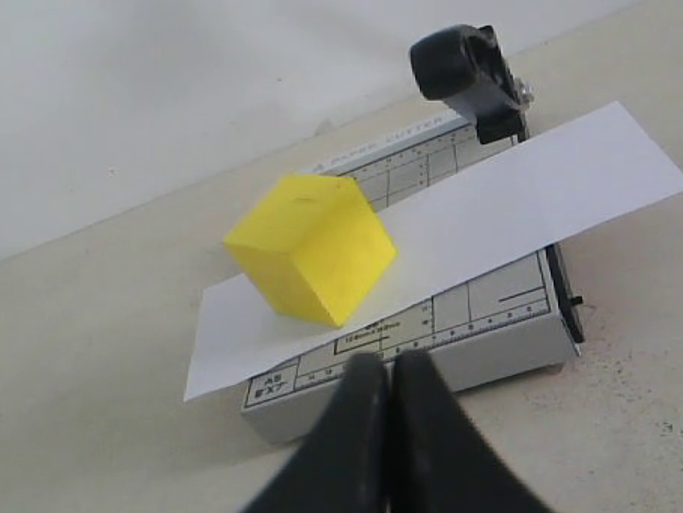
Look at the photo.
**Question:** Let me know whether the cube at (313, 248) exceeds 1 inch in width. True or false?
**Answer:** True.

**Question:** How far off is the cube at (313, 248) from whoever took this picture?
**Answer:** 15.5 inches.

